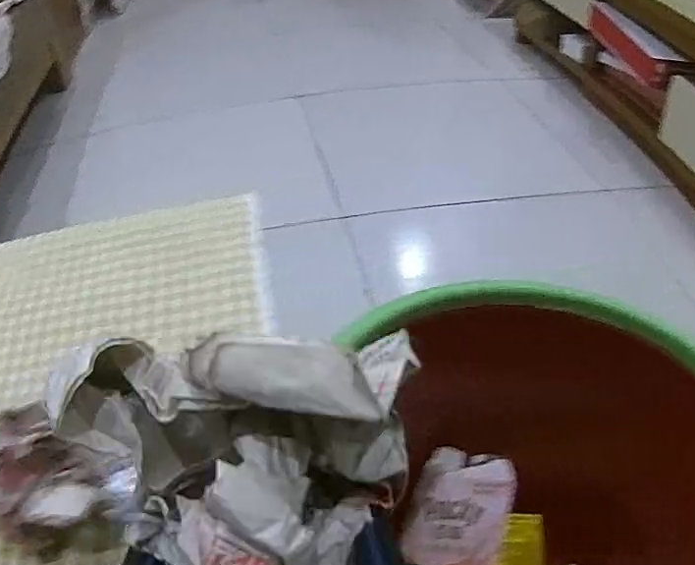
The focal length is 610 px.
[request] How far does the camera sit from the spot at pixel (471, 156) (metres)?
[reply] About 1.33 m
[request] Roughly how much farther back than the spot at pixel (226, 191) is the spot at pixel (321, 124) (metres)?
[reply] About 0.20 m
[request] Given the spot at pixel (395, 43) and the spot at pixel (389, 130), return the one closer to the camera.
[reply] The spot at pixel (389, 130)
